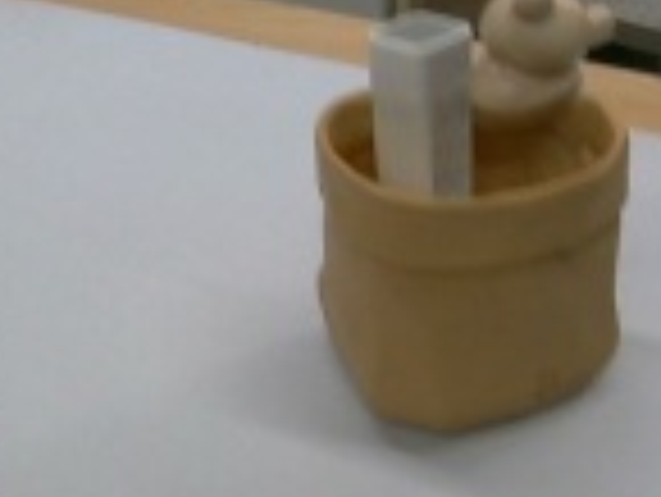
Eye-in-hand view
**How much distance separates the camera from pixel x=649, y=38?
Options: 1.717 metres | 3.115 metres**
1.717 metres

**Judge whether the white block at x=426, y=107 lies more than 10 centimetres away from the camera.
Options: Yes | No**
Yes

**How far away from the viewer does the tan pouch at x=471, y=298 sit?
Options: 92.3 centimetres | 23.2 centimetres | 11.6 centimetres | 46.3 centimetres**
23.2 centimetres

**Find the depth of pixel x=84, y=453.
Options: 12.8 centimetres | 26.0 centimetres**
26.0 centimetres

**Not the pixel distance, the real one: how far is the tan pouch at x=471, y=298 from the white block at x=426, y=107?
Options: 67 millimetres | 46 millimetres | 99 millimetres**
46 millimetres

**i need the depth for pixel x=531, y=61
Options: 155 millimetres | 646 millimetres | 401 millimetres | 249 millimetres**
249 millimetres

